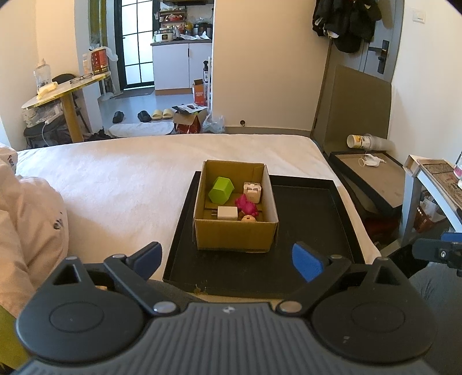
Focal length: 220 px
(1) Of the right or left border of the picture, which does the black tray at (311, 211) sit away from?
Solution: left
(2) If you counted objects on each side of the photo's vertical midline, which side's count, right or left, would include the black tray at (311, 211)?
Solution: right
